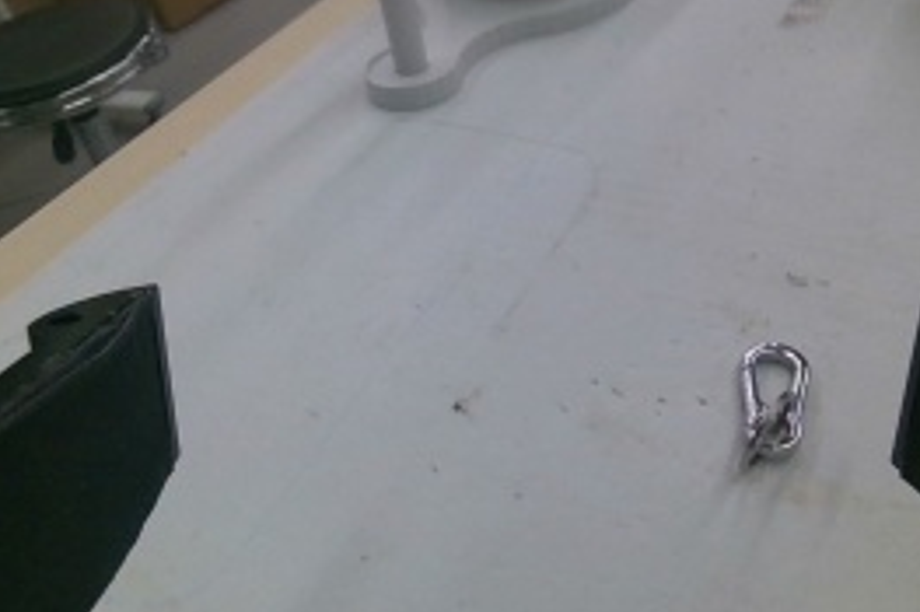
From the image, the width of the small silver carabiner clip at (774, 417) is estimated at 0.02 metres.
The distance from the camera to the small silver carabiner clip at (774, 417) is 0.26 metres.
